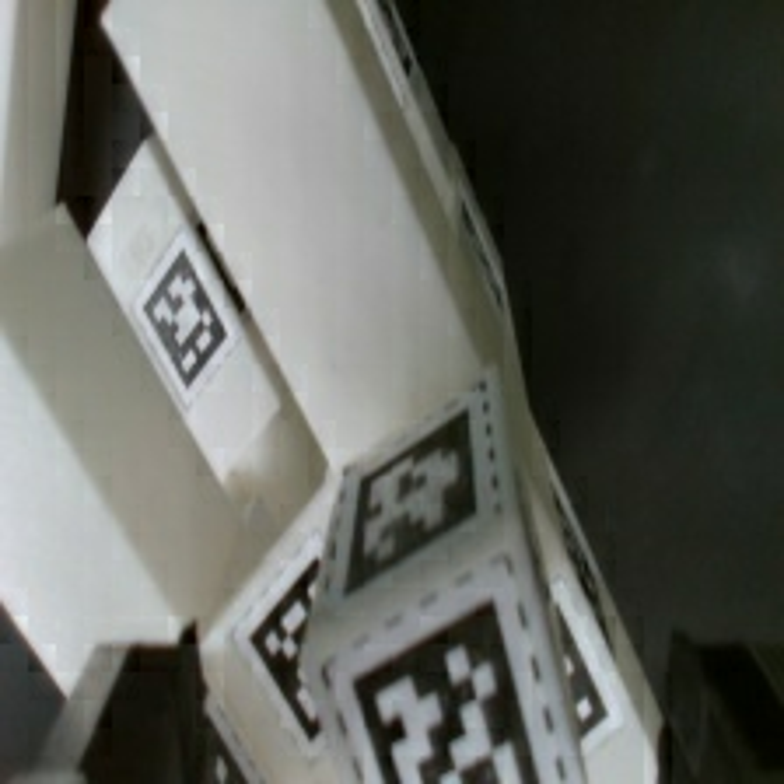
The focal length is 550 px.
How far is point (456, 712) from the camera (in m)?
0.068
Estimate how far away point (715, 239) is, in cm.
19.5
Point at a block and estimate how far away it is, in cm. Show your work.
Pixel: (432, 652)
Edge pixels: (310, 627), (536, 576)
Apparent size = √((536 − 310)² + (627 − 576)²) = 232 px
Real size ≈ 2.8 cm
Depth = focal length × real size / apparent size = 550 × 2.8 / 232 = 6.6 cm
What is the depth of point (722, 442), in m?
0.211
